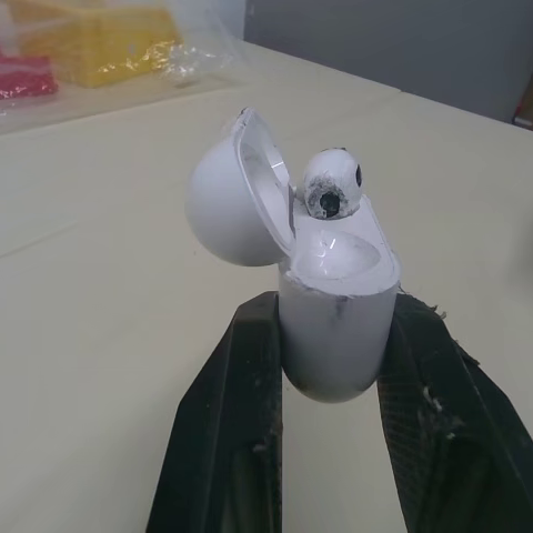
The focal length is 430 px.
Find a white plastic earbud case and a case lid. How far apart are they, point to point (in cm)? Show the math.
White plastic earbud case: pixel (339, 267), depth ≈ 7.0 cm
Case lid: pixel (240, 194), depth ≈ 6.5 cm
Difference across the image ≈ 1.9 cm
Depth difference = 7.0 − 6.5 = 0.5 cm
Distance = √(difference across the image² + depth difference²) = √(1.9² + 0.5²) = 2.0 cm
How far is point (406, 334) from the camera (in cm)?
7.1
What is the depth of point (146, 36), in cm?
50.5
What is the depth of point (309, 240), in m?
0.07
